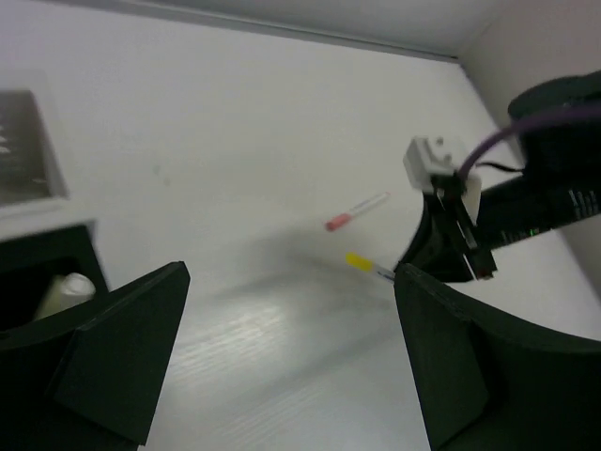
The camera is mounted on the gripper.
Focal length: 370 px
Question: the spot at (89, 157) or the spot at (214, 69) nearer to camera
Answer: Going with the spot at (89, 157).

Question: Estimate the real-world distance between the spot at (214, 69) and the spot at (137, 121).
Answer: I get 5.4 inches.

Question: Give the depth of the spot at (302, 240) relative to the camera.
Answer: Looks like 16.9 inches.

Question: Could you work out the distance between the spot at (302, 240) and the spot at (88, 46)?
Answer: Looks like 12.5 inches.

